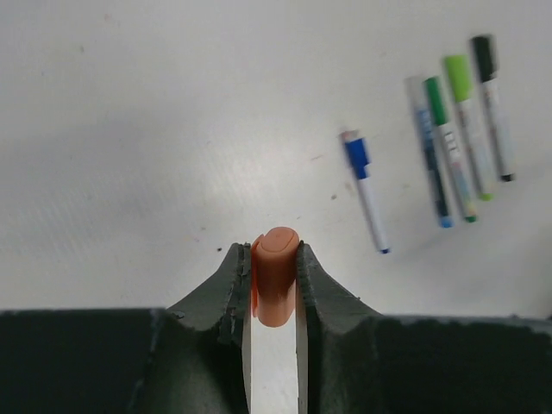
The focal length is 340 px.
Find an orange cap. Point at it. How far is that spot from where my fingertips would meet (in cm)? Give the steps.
Where the fingertips would meet: pixel (276, 251), depth: about 14.9 cm
Orange cap: pixel (274, 249), depth: about 12.9 cm
Ahead = object depth - fingertip depth = 12.9 - 14.9 = -2.0 cm
Right of the fingertips: about -0.1 cm
Down from the fingertips: about -0.3 cm
Straight-line distance = sqrt(ahead^2 + right^2 + down^2) = sqrt((-2.0)^2 + (-0.1)^2 + (-0.3)^2) = 2.0 cm
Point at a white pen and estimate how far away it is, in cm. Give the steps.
Pixel: (481, 43)
Edges: (481, 35), (509, 181)
Size in the image = sqrt((509 - 481)^2 + (181 - 35)^2) = 149 px
Real size: about 13.9 cm
Depth = focal length * real size / size in the image = 340 * 13.9 / 149 = 31.7 cm
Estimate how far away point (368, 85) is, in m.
0.283
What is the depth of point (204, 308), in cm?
7.8
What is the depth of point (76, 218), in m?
0.231
